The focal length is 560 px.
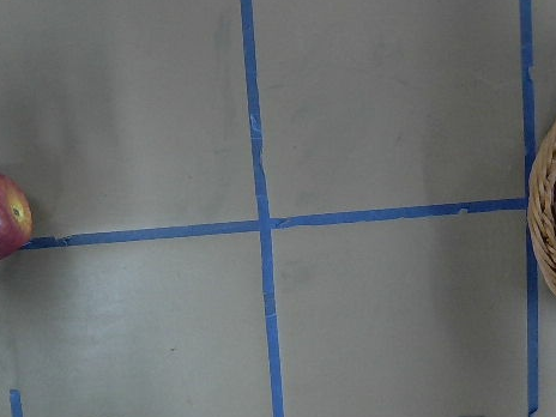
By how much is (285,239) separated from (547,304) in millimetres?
245

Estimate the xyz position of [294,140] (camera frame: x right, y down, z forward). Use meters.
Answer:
(0.014, -0.059, 0.494)

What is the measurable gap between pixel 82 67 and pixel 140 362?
0.886 ft

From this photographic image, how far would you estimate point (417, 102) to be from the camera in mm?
496

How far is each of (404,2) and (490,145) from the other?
14.4 cm

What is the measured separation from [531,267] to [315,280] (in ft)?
0.64

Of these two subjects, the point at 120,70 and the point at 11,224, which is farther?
the point at 120,70

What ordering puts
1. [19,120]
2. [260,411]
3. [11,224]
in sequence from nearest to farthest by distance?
[11,224] < [19,120] < [260,411]

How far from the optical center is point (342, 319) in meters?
0.51

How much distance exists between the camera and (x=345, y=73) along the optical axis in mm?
491

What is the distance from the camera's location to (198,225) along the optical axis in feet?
1.63

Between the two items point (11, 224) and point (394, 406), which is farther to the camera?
point (394, 406)

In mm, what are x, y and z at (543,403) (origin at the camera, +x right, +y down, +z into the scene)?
(247, 182, 527)

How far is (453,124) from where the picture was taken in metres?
0.50

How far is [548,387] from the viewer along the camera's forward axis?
52.5 centimetres

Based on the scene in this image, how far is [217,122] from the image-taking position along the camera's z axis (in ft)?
1.61

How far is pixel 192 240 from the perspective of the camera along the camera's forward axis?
498 millimetres

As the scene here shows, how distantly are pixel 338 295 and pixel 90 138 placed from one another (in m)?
0.26

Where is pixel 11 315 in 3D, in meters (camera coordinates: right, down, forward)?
(-0.246, 0.099, 0.497)

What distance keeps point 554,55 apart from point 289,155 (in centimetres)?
24.1

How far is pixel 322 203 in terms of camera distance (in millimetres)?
500

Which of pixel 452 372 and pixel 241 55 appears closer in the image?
pixel 241 55

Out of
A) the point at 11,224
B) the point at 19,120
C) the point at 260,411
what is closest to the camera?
the point at 11,224
